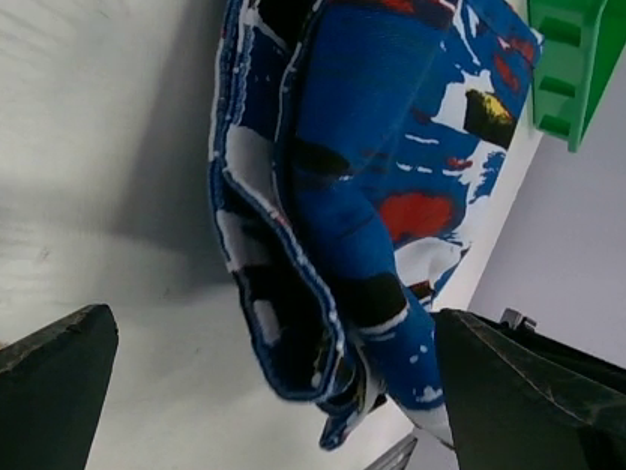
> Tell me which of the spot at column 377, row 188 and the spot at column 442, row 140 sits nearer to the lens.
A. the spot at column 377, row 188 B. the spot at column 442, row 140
A.
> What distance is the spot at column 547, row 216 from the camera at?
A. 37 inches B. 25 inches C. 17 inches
A.
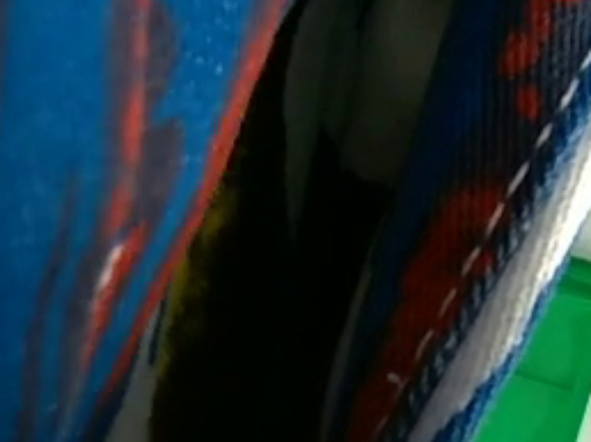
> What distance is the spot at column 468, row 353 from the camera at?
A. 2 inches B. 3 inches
B.
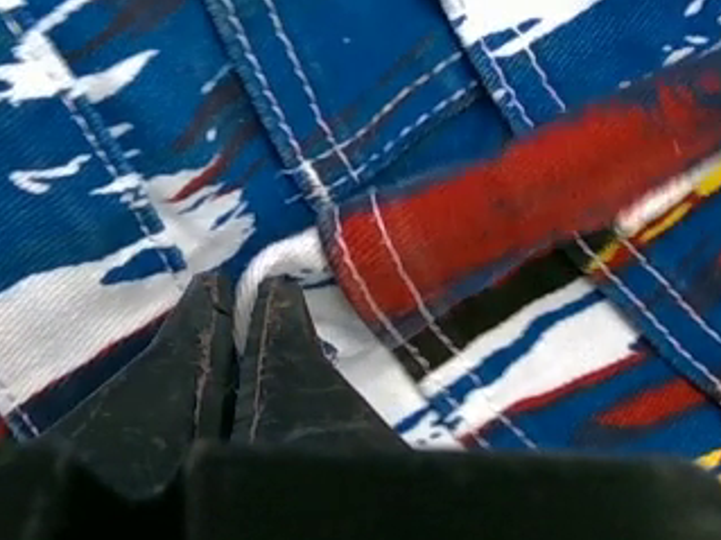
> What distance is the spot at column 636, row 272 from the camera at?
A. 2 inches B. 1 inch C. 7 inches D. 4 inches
C.
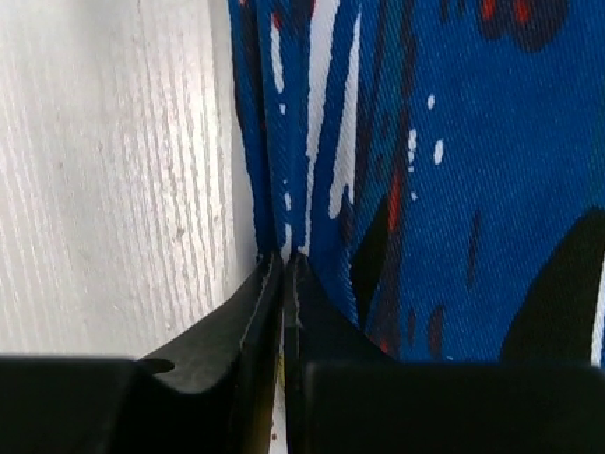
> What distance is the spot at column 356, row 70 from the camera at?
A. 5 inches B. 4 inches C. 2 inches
A.
